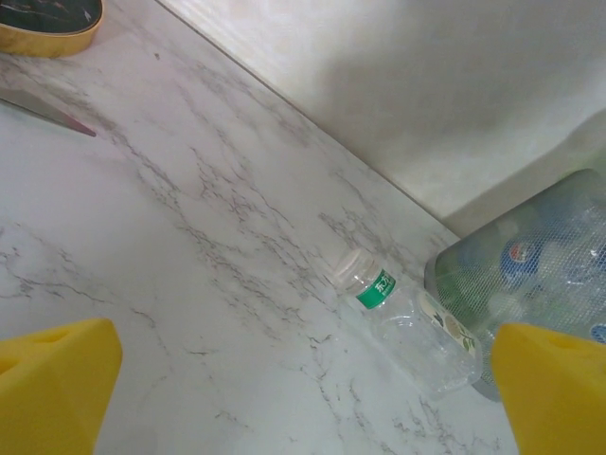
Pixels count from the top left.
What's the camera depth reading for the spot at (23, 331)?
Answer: Estimated at 183 mm.
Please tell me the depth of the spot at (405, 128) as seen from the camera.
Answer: It's 531 mm away.
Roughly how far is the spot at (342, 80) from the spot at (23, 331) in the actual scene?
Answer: Close to 426 mm.
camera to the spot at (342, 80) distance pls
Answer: I'd say 478 mm.
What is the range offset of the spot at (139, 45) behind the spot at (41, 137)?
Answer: 112 mm behind.
